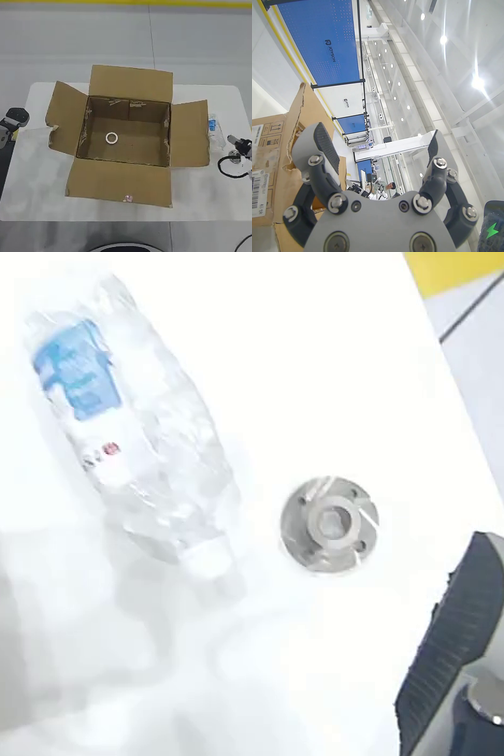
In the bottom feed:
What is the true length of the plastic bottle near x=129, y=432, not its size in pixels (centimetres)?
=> 21.8 centimetres
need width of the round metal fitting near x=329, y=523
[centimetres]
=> 5.7 centimetres
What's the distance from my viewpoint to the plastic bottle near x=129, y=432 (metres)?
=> 0.275 metres
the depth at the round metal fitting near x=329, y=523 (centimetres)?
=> 30.9 centimetres
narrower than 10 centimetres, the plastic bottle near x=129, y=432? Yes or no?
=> yes
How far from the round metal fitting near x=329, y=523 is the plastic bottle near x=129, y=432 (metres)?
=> 0.126 metres
